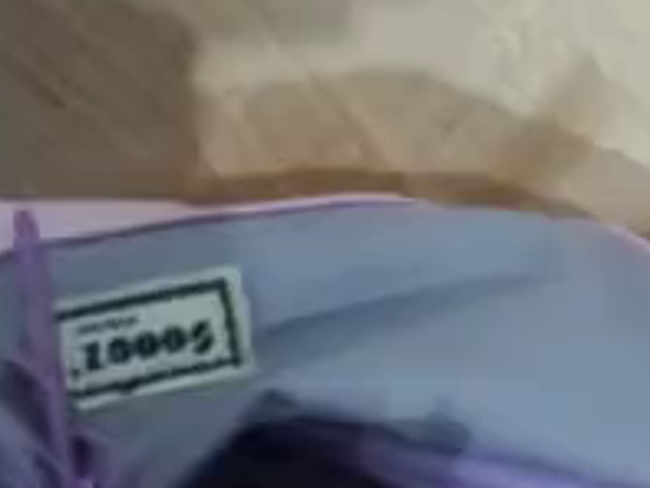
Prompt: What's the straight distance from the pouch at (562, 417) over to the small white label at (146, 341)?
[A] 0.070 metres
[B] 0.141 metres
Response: [A] 0.070 metres

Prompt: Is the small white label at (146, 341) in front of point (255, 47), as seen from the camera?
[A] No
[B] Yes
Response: [B] Yes

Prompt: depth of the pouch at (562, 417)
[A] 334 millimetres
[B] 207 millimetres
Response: [B] 207 millimetres

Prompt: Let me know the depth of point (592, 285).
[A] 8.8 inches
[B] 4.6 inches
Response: [A] 8.8 inches

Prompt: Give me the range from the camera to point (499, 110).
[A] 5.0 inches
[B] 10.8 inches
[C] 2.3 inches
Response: [B] 10.8 inches

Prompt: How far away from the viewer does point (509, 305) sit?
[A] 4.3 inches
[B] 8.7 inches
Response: [B] 8.7 inches

